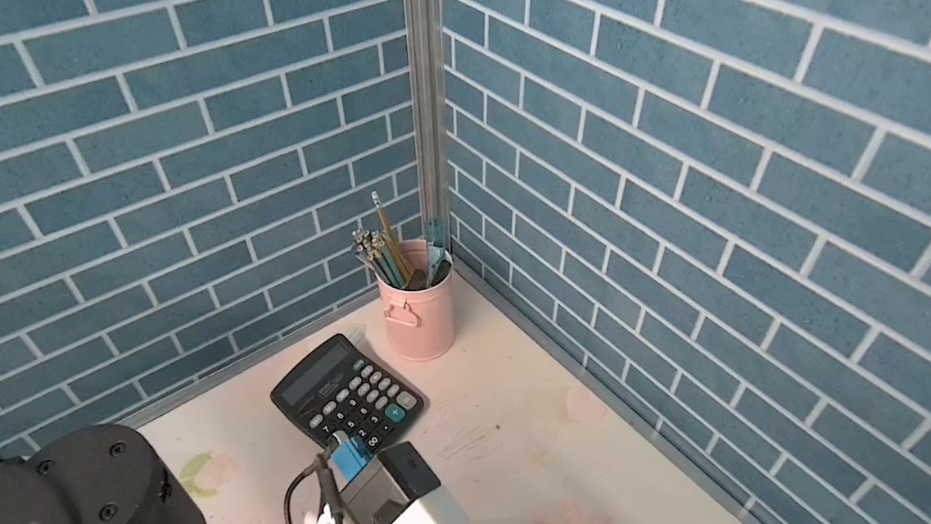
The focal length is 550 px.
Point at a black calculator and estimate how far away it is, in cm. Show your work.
Location: (338, 394)
Edges: (314, 440), (377, 364)
Size in pixels = sqrt((377 - 314)**2 + (440 - 364)**2) = 99 px
True size ~ 11.4 cm
Depth = focal length * true size / size in pixels = 550 * 11.4 / 99 = 63.3 cm
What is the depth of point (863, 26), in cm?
34.1
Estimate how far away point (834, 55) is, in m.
0.359
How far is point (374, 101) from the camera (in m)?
0.698
